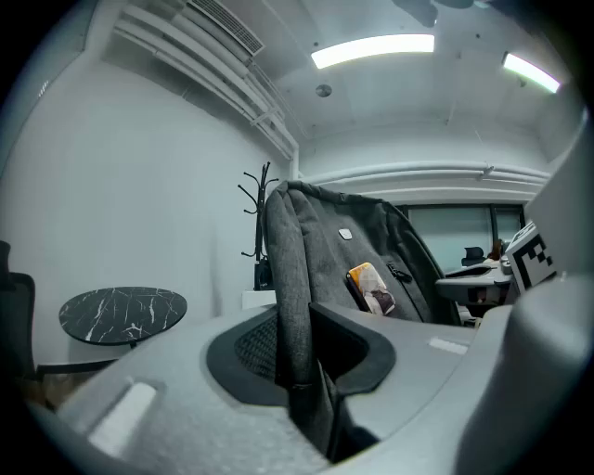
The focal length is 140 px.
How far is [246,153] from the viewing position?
180.0 cm

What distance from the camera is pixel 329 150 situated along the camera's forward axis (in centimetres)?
216.7

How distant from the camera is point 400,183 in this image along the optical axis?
1.705 metres

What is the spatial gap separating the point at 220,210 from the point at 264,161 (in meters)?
1.197

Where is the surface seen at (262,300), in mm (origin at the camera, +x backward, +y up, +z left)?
(-762, -377, 199)

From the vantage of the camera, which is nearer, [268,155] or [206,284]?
[206,284]

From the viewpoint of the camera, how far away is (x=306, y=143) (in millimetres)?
2398

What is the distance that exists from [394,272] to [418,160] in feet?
7.787

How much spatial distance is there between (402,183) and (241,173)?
7.543 ft

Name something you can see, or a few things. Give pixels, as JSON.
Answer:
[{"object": "grey fabric", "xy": [294, 305]}]

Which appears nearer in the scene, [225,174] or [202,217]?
[202,217]

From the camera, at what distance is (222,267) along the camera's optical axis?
4.930ft

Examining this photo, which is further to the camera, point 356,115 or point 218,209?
point 356,115

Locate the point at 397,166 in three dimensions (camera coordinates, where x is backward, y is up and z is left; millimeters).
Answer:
(-1302, 793, -1158)

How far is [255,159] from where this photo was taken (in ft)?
6.439

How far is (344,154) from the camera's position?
2.034m

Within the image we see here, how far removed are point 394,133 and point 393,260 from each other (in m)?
2.635

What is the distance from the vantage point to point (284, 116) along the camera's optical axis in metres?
1.723
